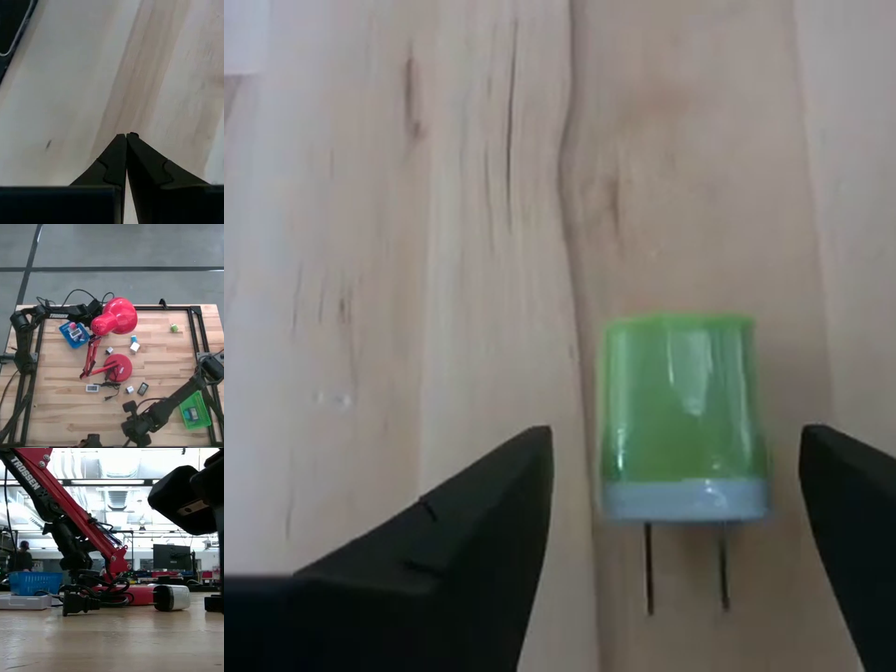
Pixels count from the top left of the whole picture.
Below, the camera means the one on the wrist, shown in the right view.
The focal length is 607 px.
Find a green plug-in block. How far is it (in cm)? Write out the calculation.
Location: (674, 421)
Endpoints: (599, 464), (766, 464)
Size in pixels = 766 − 599 = 167 px
Physical size ≈ 2.7 cm
Distance = focal length × physical size / size in pixels = 607 × 2.7 / 167 = 9.8 cm
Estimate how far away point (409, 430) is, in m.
0.129
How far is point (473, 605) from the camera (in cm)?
6.5
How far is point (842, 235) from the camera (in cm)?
13.4
